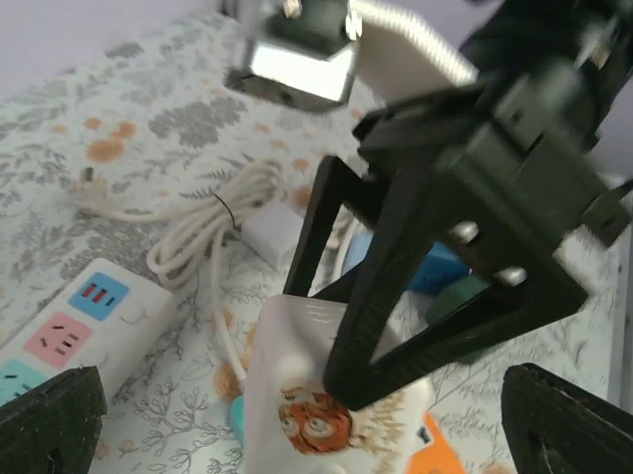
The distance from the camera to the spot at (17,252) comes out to 36.7 cm.
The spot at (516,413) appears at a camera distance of 9.0 cm.
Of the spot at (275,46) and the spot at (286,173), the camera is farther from the spot at (286,173).
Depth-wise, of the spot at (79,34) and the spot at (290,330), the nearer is the spot at (290,330).
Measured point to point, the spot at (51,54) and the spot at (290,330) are 56.0 cm apart.
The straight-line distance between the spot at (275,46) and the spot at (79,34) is 55.7 cm.
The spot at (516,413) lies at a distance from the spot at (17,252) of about 41.5 cm.
